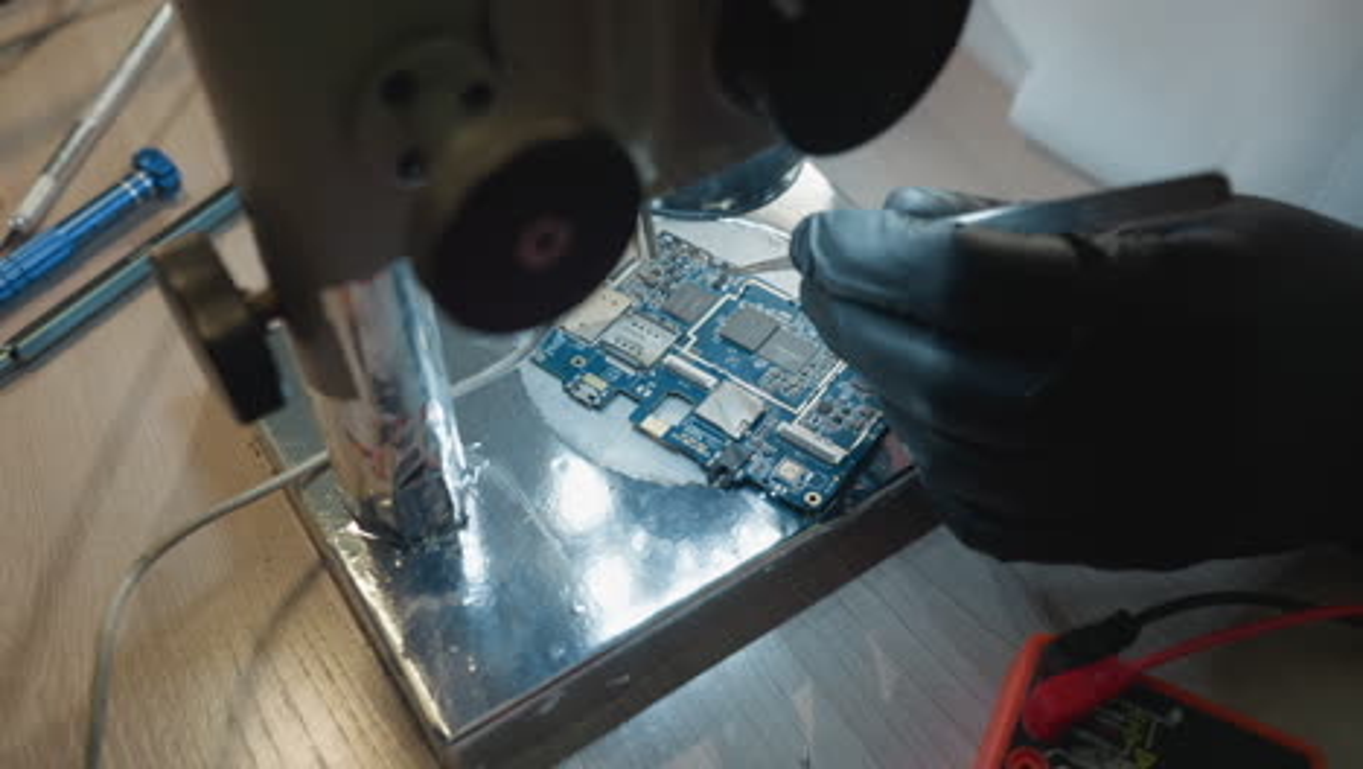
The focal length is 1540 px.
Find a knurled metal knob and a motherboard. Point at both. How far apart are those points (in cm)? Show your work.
Knurled metal knob: pixel (222, 324), depth ≈ 34.3 cm
Motherboard: pixel (717, 374), depth ≈ 50.3 cm
Difference in the image plane ≈ 11.5 cm
Depth difference = 50.3 - 34.3 = 16.0 cm
Straight-line distance = √(difference in the image plane² + depth difference²) = √(11.5² + 16.0²) = 19.7 cm
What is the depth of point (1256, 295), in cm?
46.2
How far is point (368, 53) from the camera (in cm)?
31.9
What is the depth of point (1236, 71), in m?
0.568
